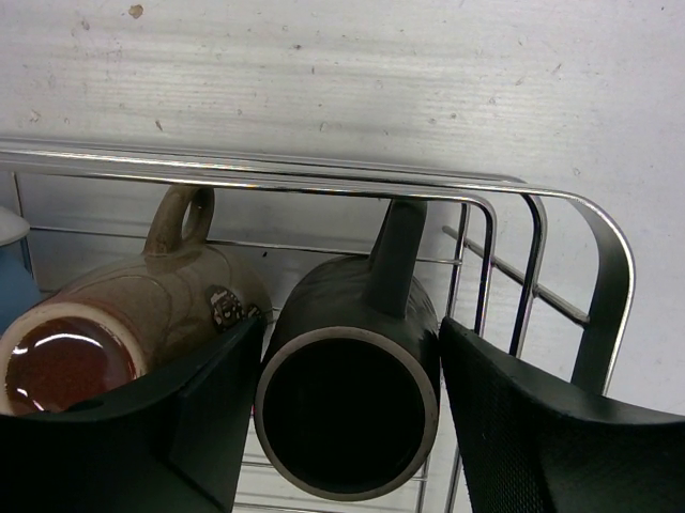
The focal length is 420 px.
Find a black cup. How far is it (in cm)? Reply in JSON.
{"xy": [353, 354], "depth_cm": 12.3}
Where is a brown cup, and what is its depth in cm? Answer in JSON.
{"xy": [130, 322], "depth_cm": 10.5}
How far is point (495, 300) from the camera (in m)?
0.209
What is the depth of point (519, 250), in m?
0.200
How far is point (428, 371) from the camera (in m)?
0.114
